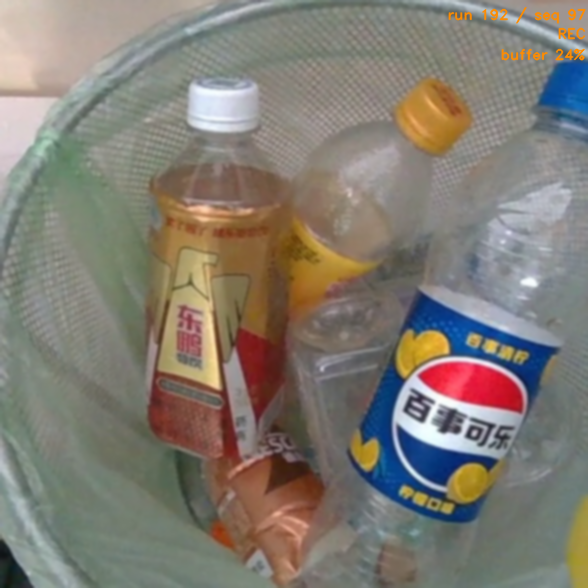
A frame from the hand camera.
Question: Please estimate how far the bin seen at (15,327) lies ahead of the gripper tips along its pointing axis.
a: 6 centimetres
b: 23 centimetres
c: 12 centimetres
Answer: c

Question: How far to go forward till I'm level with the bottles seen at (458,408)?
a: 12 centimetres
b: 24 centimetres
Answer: a

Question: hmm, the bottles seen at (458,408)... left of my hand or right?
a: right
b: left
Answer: a

